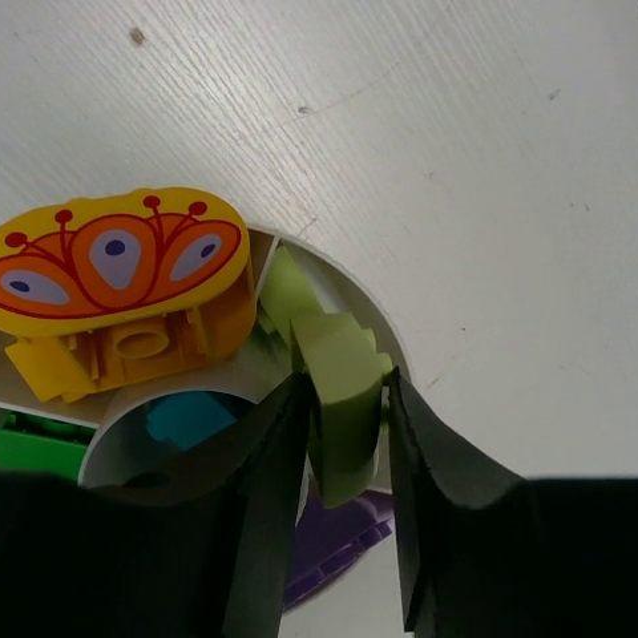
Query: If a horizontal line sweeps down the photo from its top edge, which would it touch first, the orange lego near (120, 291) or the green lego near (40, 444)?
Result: the orange lego
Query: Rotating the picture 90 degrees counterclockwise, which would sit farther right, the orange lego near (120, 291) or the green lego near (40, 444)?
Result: the green lego
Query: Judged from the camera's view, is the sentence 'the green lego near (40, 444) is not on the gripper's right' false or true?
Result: true
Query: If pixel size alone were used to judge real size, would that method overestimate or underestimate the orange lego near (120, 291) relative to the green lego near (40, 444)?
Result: overestimate
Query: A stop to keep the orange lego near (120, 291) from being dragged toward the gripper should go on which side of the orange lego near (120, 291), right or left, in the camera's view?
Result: right
